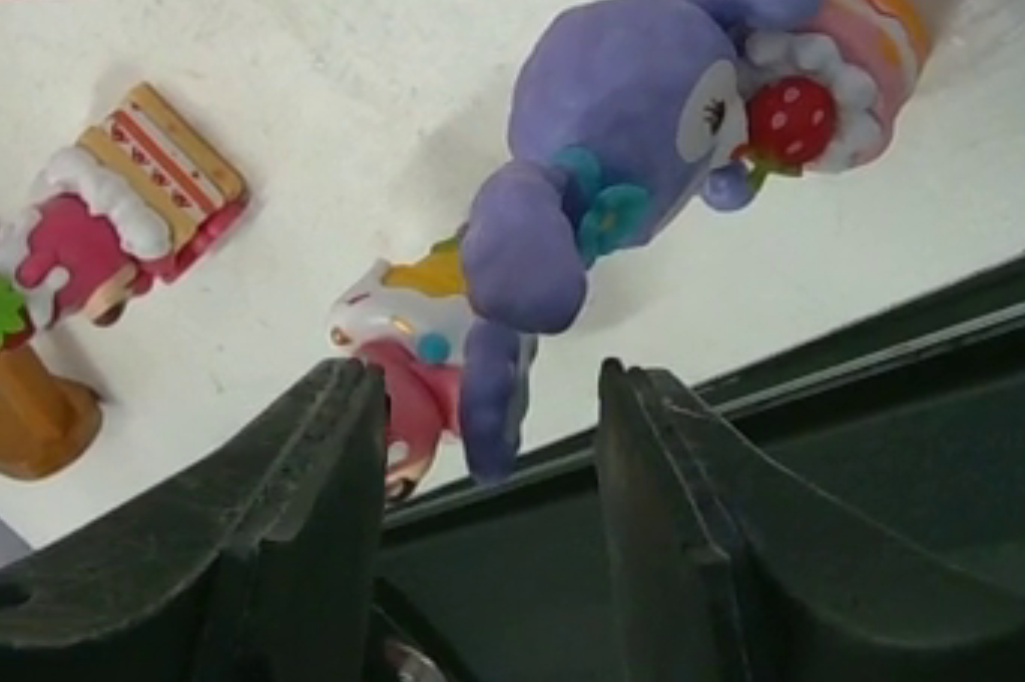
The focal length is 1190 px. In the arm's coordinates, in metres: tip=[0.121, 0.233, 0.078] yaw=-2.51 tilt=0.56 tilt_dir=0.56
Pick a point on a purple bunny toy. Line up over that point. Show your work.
Purple bunny toy: pixel (629, 109)
Spot straight below the gripper: (724, 10)
Gap right in the image ≈ 0.009 m, ignoring height (the point only appears left of the landing spot because of the viewpoint)
Gap up in the image ≈ 0.028 m, ignoring height (the point only appears below the landing spot because of the viewpoint)
Image right, in the arm's axes = (cos(yaw), sin(yaw)) = (cos(-2.51), sin(-2.51)) = (-0.807, -0.590)
Image up, in the arm's axes = (-sin(yaw), cos(yaw)) = (0.590, -0.807)
Move = gap right × image right + gap up × image up = 0.009 × (-0.807, -0.590) + 0.028 × (0.590, -0.807) = (0.009, -0.028) m
New position = tip + move = (0.121, 0.233) + (0.009, -0.028) = (0.130, 0.205) m
Distance to move = √(0.009² + (-0.028)²) = 0.029 m
Lined up before the move (within 0.02 m)? 0.029 ≥ 0.02, so no
